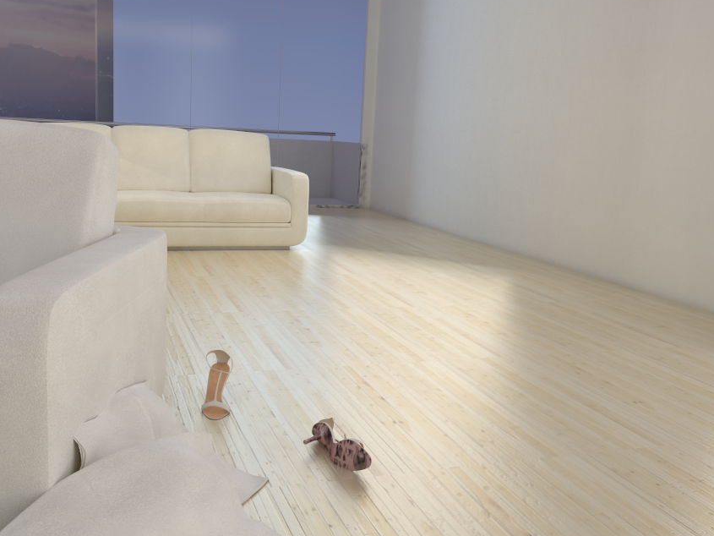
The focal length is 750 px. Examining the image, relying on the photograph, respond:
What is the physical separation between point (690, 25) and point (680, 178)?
0.86 m

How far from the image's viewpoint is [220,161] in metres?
5.81

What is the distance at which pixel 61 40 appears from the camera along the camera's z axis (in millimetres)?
13481

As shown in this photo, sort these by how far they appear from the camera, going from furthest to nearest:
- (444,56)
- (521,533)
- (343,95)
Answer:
(343,95) → (444,56) → (521,533)

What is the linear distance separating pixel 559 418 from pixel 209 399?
1119 mm

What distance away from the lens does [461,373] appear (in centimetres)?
283

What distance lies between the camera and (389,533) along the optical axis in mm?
1665

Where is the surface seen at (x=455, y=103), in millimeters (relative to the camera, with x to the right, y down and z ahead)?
(903, -1518, 6923)

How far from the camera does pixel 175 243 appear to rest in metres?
5.23

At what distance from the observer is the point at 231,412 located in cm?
232

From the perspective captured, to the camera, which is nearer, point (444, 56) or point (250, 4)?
point (444, 56)

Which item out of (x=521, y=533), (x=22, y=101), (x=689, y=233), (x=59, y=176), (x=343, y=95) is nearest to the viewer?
(x=521, y=533)

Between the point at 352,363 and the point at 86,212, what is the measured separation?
1.34 meters

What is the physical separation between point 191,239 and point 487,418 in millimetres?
3356

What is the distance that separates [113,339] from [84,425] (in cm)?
22

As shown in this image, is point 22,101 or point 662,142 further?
point 22,101

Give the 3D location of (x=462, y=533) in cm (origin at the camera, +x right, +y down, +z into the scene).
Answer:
(23, 59, 168)

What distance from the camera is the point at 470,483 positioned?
1.93m

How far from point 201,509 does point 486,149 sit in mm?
5399

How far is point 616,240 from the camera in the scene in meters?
4.87

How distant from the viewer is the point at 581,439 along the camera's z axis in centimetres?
226

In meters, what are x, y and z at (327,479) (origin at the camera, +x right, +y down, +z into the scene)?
(-0.08, 0.54, 1.90)

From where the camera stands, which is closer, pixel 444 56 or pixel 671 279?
pixel 671 279
